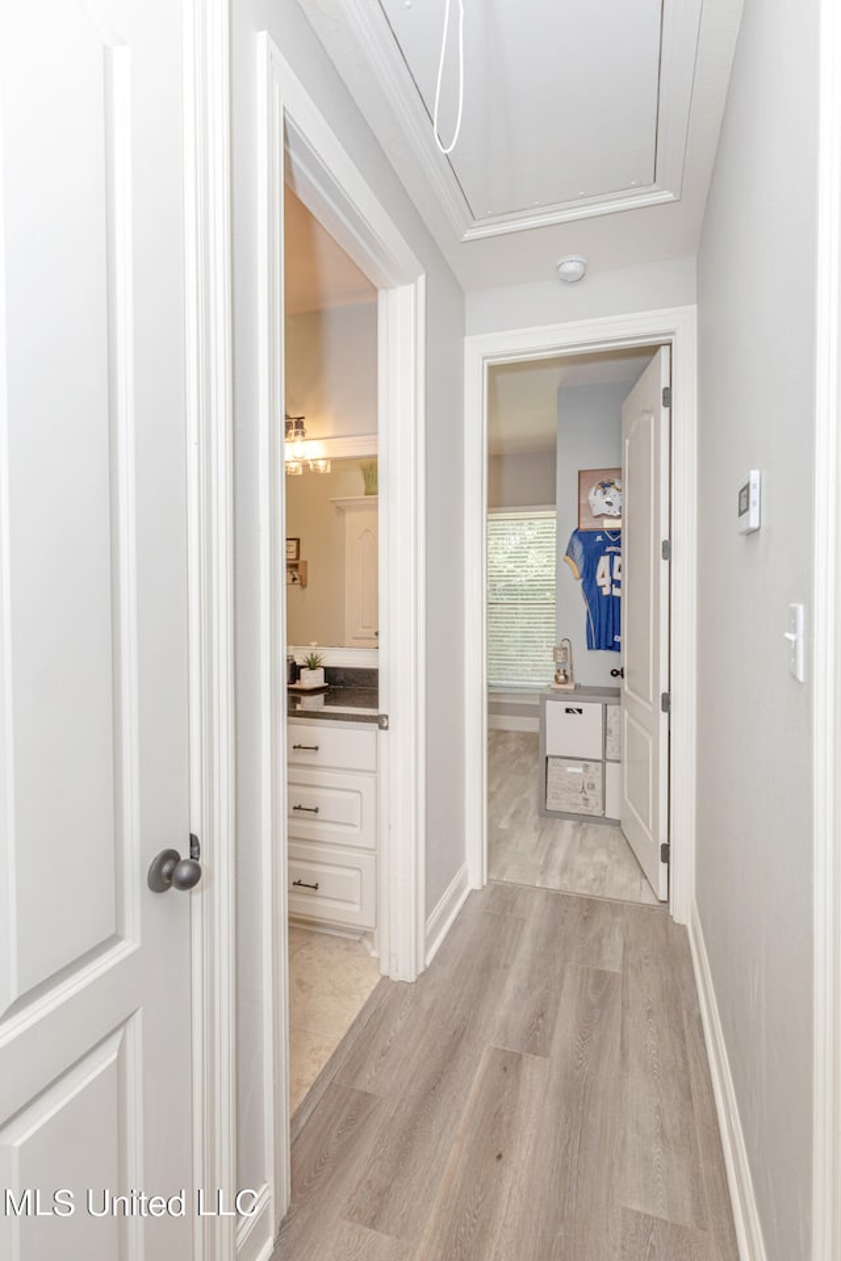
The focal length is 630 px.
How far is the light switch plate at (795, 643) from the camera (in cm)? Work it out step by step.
Opposite edges: (795, 603), (795, 680)
True span ≈ 12.0 cm
Span in pixels = 680 − 603 = 77 px
Distance = focal length × true span ÷ span in pixels = 630 × 12.0 ÷ 77 = 98.2 cm
